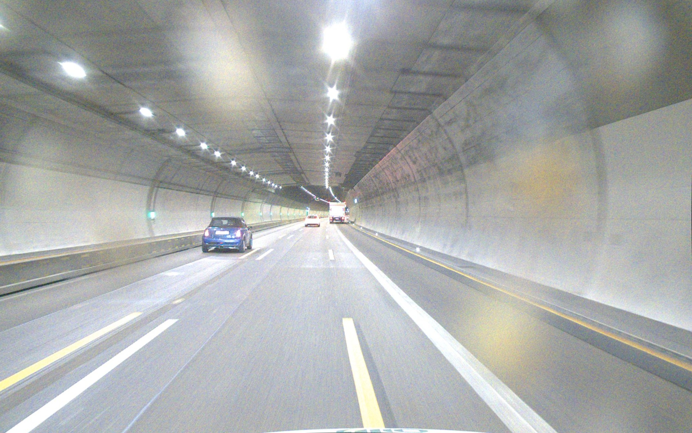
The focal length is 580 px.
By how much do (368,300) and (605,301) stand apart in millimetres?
4026

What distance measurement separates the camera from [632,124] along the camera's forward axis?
939cm

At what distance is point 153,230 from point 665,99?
32.7 metres

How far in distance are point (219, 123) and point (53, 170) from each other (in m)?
6.72

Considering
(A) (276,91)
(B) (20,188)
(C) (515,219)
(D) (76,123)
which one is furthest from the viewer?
(D) (76,123)

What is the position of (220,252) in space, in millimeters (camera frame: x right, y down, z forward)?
(-5181, 1496, 22989)

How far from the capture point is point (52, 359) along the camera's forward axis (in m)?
6.04

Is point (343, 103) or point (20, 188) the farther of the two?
point (20, 188)

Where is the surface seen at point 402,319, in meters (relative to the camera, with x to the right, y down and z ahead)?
(0.74, 1.49, 8.60)

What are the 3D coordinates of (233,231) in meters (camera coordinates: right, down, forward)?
(-4.53, 0.68, 22.24)

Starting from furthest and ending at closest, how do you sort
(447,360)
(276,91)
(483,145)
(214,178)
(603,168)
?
(214,178)
(276,91)
(483,145)
(603,168)
(447,360)

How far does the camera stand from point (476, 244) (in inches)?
735

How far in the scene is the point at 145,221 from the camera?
35.0 m

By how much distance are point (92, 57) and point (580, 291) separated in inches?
478

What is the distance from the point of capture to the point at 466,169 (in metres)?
20.1

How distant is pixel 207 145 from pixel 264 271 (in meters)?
16.3

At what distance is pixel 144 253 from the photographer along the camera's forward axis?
62.3 ft

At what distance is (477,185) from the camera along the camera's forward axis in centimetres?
1914

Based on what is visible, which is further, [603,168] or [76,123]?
[76,123]

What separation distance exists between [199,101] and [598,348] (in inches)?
653

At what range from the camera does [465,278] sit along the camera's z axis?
1419 centimetres

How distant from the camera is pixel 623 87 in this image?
9.32m

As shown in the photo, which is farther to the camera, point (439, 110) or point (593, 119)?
point (439, 110)
